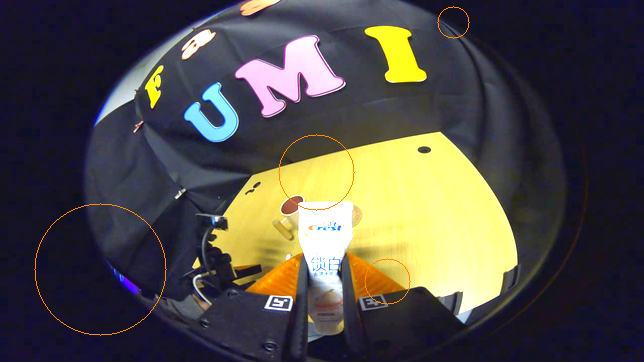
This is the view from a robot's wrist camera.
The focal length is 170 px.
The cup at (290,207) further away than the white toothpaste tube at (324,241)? Yes.
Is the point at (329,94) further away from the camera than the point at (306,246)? Yes.
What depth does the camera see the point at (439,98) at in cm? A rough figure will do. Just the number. 47
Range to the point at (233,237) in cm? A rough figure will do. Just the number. 63
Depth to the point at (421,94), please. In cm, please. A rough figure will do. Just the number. 48
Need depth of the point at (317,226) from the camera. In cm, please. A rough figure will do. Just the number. 14
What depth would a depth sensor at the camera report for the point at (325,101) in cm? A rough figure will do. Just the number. 58
